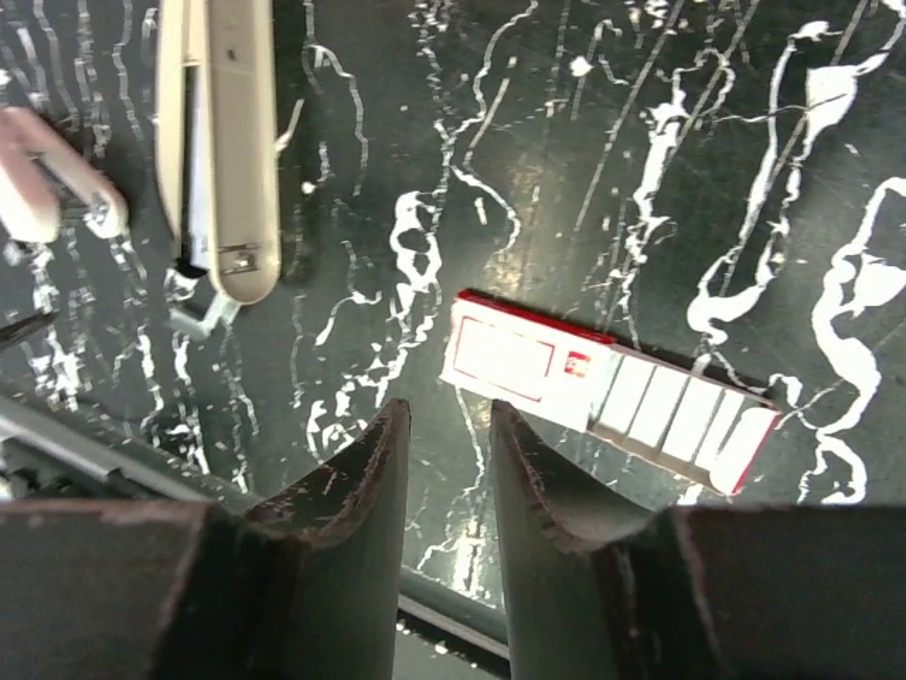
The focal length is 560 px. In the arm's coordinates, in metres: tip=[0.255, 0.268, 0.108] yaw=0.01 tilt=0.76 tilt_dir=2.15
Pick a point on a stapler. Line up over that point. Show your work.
Stapler: pixel (218, 149)
Where the gripper would land: (553, 346)
Offset right in the picture: about -0.149 m
Offset up in the picture: about 0.081 m
Picture right, in the arm's axes = (cos(yaw), sin(yaw)) = (cos(0.01), sin(0.01)) = (1.000, 0.010)
Picture up, in the arm's axes = (-sin(yaw), cos(yaw)) = (-0.010, 1.000)
Move = offset right * picture right + offset up * picture up = -0.149 * (1.000, 0.010) + 0.081 * (-0.010, 1.000) = (-0.150, 0.080) m
New position = tip + move = (0.255, 0.268) + (-0.150, 0.080) = (0.105, 0.348) m
Distance to move = sqrt((-0.150)^2 + 0.080^2) = 0.170 m
Lined up to begin with (within 0.02 m)? 0.170 >= 0.02, so no
